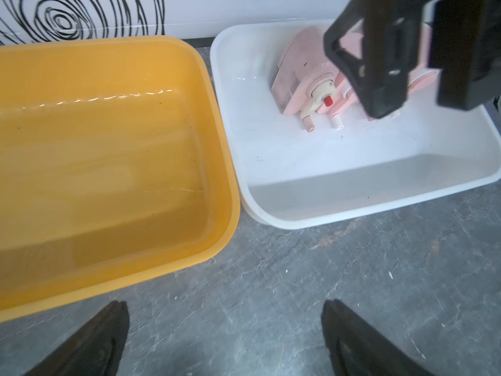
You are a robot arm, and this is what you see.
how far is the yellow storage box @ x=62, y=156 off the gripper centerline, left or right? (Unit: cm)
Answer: Left: 20.3 centimetres
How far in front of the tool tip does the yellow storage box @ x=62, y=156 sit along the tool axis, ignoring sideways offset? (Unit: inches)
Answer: 7.5 inches
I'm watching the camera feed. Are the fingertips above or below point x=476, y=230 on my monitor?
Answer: Below
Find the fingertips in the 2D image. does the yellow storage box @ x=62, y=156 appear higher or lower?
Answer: Higher
